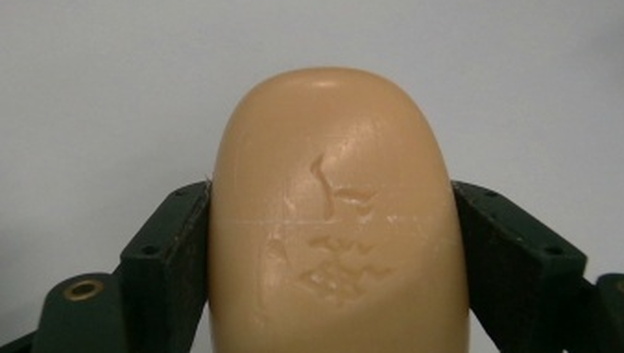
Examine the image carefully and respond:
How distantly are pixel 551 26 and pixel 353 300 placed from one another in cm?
31.4

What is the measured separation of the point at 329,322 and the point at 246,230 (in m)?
0.02

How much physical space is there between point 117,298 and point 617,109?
309mm

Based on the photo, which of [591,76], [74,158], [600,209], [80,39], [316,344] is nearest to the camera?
[316,344]

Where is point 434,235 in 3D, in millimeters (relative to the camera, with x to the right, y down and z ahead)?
(24, 12, 82)

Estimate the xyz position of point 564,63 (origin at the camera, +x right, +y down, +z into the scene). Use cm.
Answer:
(17.1, -7.7, 28.4)

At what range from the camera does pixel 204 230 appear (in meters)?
0.09

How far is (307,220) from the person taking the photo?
0.259 ft

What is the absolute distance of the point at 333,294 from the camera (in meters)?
0.07

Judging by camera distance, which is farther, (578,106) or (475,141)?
(578,106)

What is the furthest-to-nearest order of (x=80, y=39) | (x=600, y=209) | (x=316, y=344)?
(x=80, y=39) > (x=600, y=209) > (x=316, y=344)

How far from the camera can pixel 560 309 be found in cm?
7.0

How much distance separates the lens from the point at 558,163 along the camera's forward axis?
0.24m

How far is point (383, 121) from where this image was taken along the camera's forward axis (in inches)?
3.52

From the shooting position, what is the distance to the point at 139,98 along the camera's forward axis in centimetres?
22.5

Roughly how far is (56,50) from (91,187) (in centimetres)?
10.5

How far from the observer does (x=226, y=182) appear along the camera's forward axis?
0.280ft

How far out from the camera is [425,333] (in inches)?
2.98

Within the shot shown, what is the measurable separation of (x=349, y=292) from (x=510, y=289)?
0.03 metres

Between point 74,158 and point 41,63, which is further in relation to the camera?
point 41,63

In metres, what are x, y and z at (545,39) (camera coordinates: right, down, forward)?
(0.165, -0.097, 0.296)

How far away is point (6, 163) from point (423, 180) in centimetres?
20.9
